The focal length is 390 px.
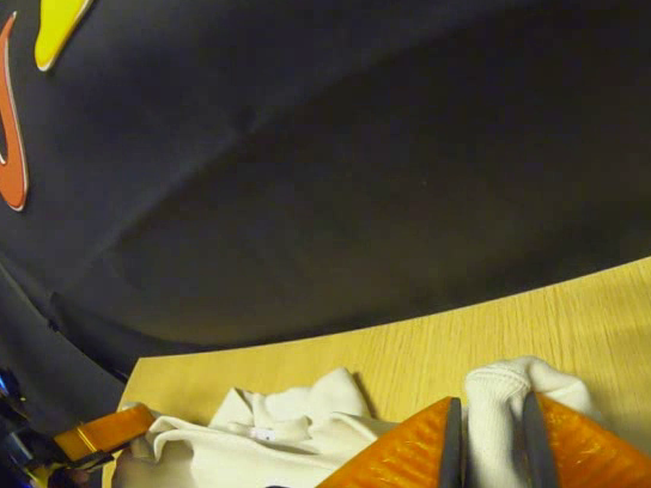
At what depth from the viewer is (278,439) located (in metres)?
0.26

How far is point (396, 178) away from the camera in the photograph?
0.734 ft

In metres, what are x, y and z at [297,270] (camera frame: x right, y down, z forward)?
(-0.024, 0.024, 0.315)

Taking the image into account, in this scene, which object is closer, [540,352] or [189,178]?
[540,352]

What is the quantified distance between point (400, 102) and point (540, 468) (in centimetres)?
19.4

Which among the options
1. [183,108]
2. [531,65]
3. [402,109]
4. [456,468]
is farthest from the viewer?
[183,108]

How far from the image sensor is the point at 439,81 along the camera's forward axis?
0.17 metres

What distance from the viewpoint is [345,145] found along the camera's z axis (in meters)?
0.22

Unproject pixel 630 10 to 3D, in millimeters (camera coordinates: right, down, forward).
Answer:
(127, -133, 107)

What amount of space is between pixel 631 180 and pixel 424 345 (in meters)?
0.19

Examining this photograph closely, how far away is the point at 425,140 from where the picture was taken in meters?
0.20

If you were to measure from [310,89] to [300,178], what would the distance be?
2.65 inches

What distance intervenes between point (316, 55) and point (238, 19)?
5.9 centimetres

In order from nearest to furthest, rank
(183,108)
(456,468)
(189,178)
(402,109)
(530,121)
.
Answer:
(456,468), (530,121), (402,109), (183,108), (189,178)

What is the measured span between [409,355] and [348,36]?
0.24m

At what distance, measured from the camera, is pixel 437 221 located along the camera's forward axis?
0.24 metres

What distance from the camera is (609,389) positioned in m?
0.15

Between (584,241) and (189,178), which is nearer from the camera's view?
(584,241)

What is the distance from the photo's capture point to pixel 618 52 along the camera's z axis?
12.4cm

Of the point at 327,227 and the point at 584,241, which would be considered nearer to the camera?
the point at 584,241

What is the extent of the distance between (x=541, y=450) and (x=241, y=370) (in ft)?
1.17

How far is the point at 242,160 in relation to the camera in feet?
0.83

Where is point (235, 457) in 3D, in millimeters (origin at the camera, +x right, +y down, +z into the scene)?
(-87, 172, 244)
